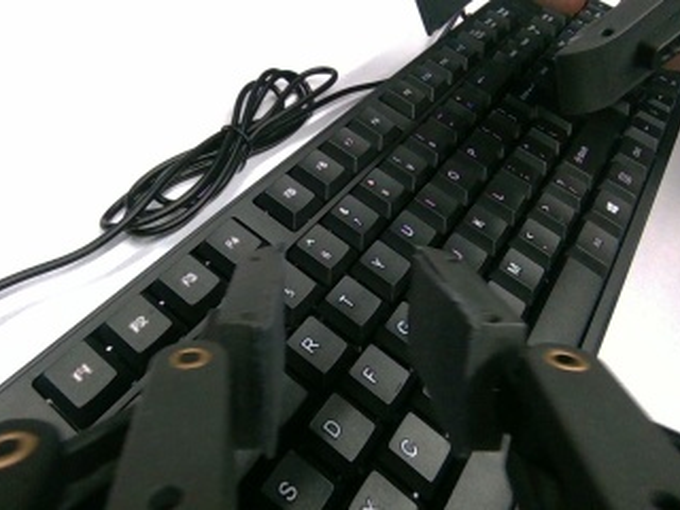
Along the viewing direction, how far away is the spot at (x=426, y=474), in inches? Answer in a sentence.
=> The camera is 4.8 inches from the spot at (x=426, y=474).
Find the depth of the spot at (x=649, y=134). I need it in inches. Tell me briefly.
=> Roughly 9.4 inches.
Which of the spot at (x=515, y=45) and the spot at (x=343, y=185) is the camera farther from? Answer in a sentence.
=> It would be the spot at (x=515, y=45).
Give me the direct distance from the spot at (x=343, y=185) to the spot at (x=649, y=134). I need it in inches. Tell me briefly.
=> Around 6.6 inches, point to point.
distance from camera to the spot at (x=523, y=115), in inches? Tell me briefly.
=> Roughly 8.7 inches.
